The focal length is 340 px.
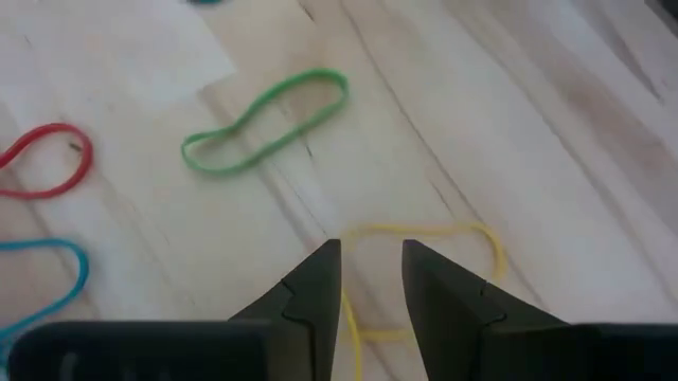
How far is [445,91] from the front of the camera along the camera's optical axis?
0.166 meters

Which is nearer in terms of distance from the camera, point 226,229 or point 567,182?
point 226,229

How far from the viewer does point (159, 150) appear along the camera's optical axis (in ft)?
0.471

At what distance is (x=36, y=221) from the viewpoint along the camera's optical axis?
132mm

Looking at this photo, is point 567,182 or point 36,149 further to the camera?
point 567,182

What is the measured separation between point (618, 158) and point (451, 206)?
0.303 feet

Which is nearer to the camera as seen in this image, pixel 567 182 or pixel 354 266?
pixel 354 266

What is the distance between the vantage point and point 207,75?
15.4cm

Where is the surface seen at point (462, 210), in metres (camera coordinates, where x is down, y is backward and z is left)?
(0.008, -0.153, -0.054)

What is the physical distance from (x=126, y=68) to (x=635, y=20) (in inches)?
10.41

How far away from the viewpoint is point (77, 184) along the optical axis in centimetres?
13.7

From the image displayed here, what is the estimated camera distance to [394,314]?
139mm

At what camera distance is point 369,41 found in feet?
0.549

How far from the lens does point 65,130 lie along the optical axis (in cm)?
14.1

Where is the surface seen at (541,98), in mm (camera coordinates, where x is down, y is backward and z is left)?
(-47, -171, -101)

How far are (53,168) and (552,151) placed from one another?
220mm

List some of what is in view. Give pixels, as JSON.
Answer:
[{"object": "green band", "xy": [265, 127]}, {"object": "yellow band", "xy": [466, 229]}]
